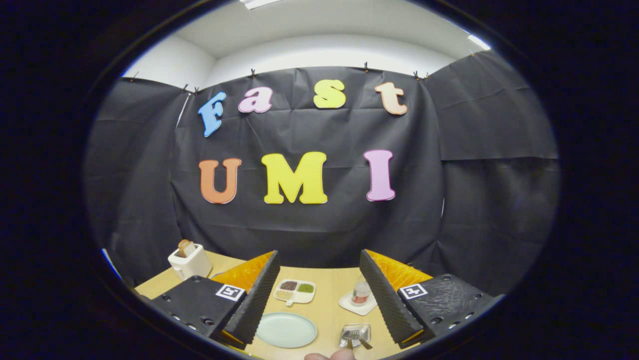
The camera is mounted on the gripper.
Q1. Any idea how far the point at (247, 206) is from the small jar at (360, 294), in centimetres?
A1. Approximately 70.7 centimetres

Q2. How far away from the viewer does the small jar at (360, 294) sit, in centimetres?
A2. Approximately 36.8 centimetres

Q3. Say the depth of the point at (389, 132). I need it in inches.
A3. Approximately 30.5 inches

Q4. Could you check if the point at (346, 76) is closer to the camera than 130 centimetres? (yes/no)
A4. Yes

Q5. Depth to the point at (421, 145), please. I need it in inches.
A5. Approximately 29.9 inches

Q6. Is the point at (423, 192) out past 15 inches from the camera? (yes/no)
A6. Yes

